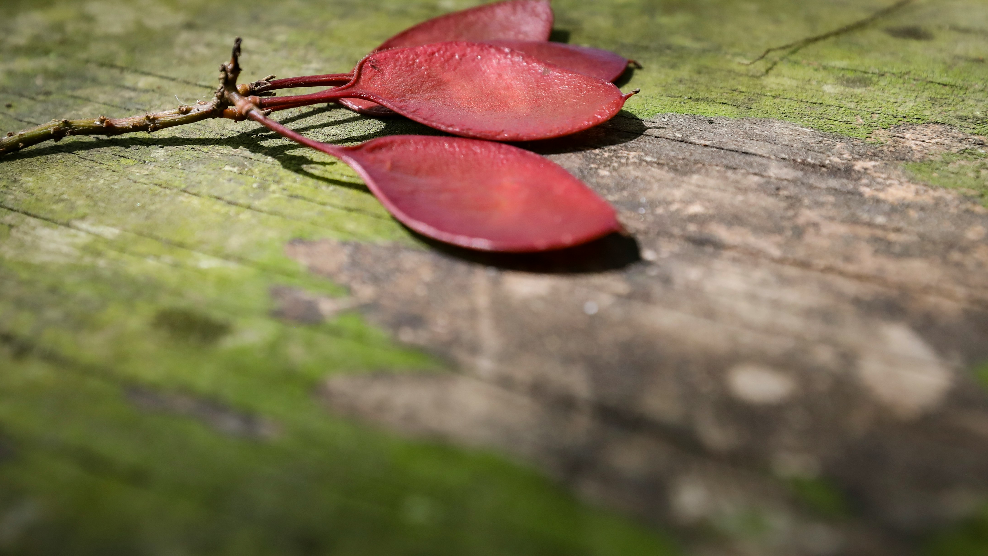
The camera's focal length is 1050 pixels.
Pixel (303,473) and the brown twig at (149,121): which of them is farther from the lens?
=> The brown twig at (149,121)
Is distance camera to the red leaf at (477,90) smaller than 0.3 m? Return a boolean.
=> True
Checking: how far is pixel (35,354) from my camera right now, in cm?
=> 10.4 cm
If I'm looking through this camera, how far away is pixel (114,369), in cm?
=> 10.2 cm
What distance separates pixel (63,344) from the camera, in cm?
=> 10.5 cm
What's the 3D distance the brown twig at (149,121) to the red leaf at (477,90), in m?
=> 0.044 m
